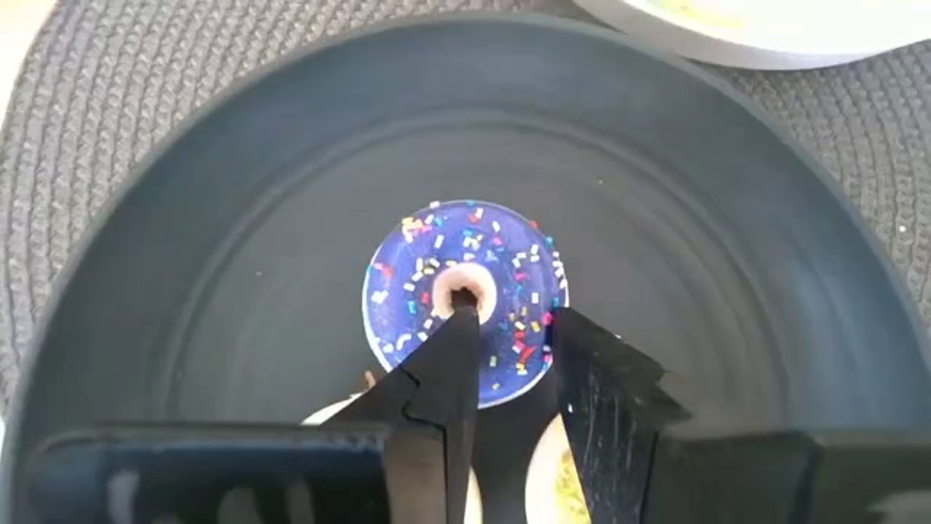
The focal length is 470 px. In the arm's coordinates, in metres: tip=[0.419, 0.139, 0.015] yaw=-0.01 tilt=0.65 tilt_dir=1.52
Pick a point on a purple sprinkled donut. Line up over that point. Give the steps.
Purple sprinkled donut: at (463, 300)
Where the gripper would land: (511, 340)
Error right in the picture: about -0.011 m
Error up in the picture: about 0.009 m
Picture right, in the arm's axes = (cos(yaw), sin(yaw)) = (cos(-0.01), sin(-0.01)) = (1.000, -0.010)
Picture up, in the arm's axes = (-sin(yaw), cos(yaw)) = (0.010, 1.000)
Move = error right * picture right + error up * picture up = -0.011 * (1.000, -0.010) + 0.009 * (0.010, 1.000) = (-0.011, 0.009) m
Goal = tip + move = (0.419, 0.139) + (-0.011, 0.009) = (0.408, 0.148) m
Distance to move = sqrt((-0.011)^2 + 0.009^2) = 0.014 m
Lined up before the move (within 0.02 m)? 0.014 < 0.02, so yes
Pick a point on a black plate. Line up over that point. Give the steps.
Black plate: at (176, 293)
Where the gripper would land: (511, 340)
Error right in the picture: about -0.081 m
Error up in the picture: about 0.011 m
Picture right, in the arm's axes = (cos(yaw), sin(yaw)) = (cos(-0.01), sin(-0.01)) = (1.000, -0.010)
Picture up, in the arm's axes = (-sin(yaw), cos(yaw)) = (0.010, 1.000)
Move = error right * picture right + error up * picture up = -0.081 * (1.000, -0.010) + 0.011 * (0.010, 1.000) = (-0.081, 0.012) m
Goal = tip + move = (0.419, 0.139) + (-0.081, 0.012) = (0.338, 0.151) m
Distance to move = sqrt((-0.081)^2 + 0.012^2) = 0.082 m
Lined up before the move (within 0.02 m)? 0.082 >= 0.02, so no
